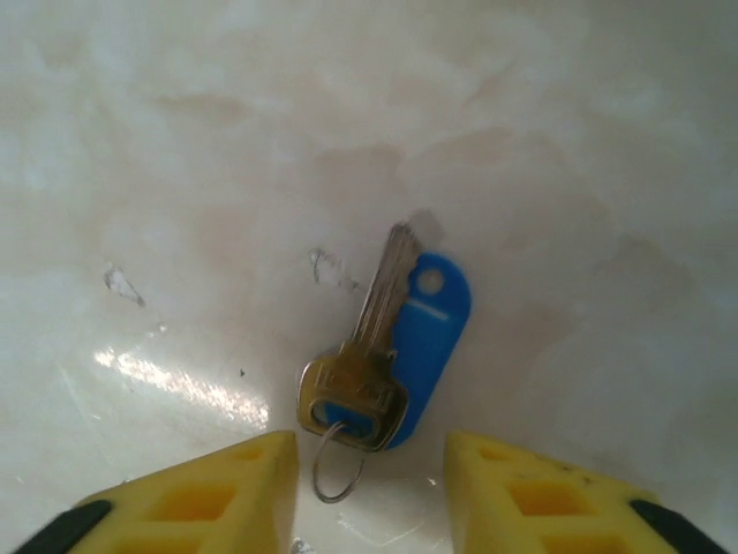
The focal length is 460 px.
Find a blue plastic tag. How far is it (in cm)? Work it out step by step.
Position in the image: (434, 314)
Endpoints: (394, 445), (449, 260)
Apparent span = √((449 − 394)² + (445 − 260)²) = 193 px
Physical span ≈ 4.5 cm
Depth = focal length × physical span ÷ apparent span = 460 × 4.5 ÷ 193 = 10.7 cm
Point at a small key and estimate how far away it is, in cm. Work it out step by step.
Position in the image: (352, 377)
Endpoints: (337, 438), (412, 233)
Apparent span = √((412 − 337)² + (438 − 233)²) = 218 px
Physical span ≈ 5.0 cm
Depth = focal length × physical span ÷ apparent span = 460 × 5.0 ÷ 218 = 10.6 cm
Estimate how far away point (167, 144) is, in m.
0.105
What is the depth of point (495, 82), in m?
0.097
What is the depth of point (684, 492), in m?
0.103
